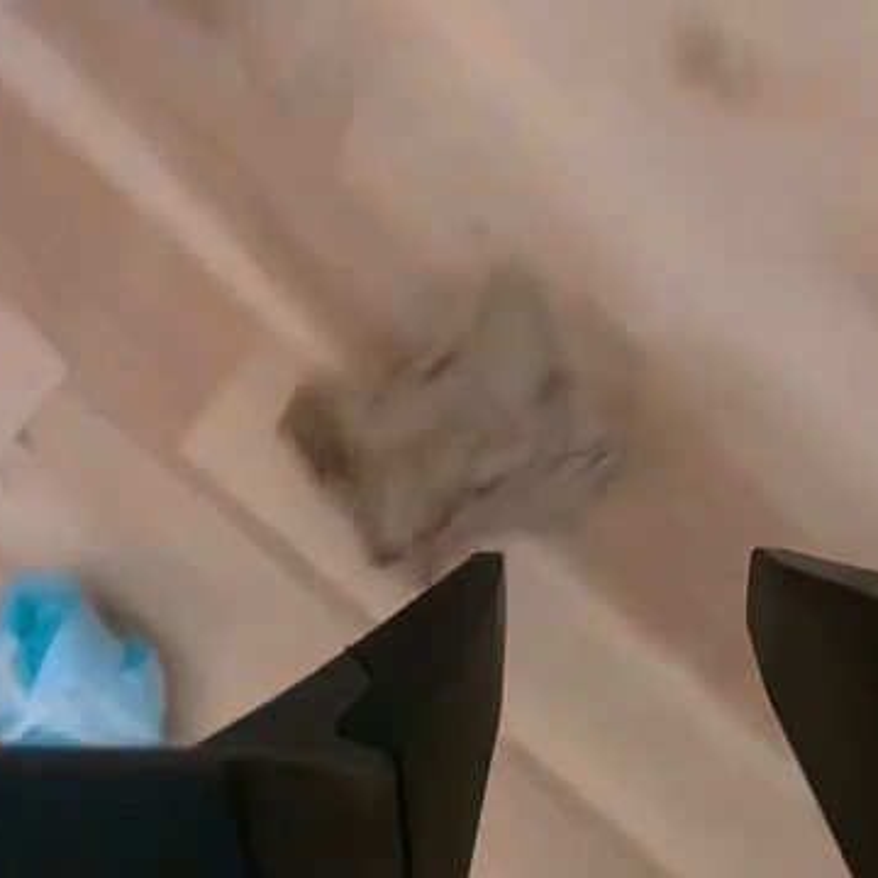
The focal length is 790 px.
> Which way and how far, horizontally and vertically, to line the fingers up with the small blue scrap at pixel (64, 684)?
left by 136 millimetres, down by 73 millimetres
> fingertips to the small blue scrap at pixel (64, 684), forward component along the approach axis only?
71 millimetres
